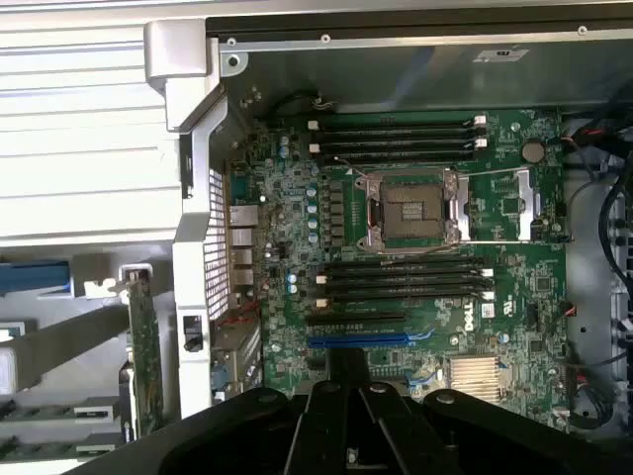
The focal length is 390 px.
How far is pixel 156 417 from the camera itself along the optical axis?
342 millimetres

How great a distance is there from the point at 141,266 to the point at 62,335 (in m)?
0.08

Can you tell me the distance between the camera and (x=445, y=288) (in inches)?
14.02

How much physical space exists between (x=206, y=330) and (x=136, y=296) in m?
0.13

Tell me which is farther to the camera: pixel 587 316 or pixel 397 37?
pixel 587 316

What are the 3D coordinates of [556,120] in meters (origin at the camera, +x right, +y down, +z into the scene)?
(0.221, -0.112, 0.354)

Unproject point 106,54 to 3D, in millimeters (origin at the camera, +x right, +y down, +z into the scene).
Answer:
(-205, -183, 378)

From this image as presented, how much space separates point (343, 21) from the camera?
21.6 cm

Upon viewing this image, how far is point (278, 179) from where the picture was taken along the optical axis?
35.7 cm

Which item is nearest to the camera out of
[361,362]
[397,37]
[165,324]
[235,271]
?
[361,362]

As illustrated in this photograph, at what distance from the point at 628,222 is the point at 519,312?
0.12 m

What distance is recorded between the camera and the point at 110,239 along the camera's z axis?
382 millimetres

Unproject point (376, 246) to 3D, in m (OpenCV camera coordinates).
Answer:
(0.055, 0.004, 0.355)

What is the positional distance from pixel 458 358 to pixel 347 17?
294 mm

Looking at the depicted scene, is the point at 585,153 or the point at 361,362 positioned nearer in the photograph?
the point at 361,362

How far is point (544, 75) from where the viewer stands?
0.28 m

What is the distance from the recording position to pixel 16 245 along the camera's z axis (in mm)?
381

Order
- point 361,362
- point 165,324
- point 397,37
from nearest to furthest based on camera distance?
point 361,362 < point 397,37 < point 165,324

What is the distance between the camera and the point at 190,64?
0.20 meters

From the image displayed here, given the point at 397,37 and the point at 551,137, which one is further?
the point at 551,137

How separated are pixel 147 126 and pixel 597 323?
46.8 centimetres

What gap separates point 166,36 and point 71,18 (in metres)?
0.26

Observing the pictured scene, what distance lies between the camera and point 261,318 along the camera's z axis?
36.0cm
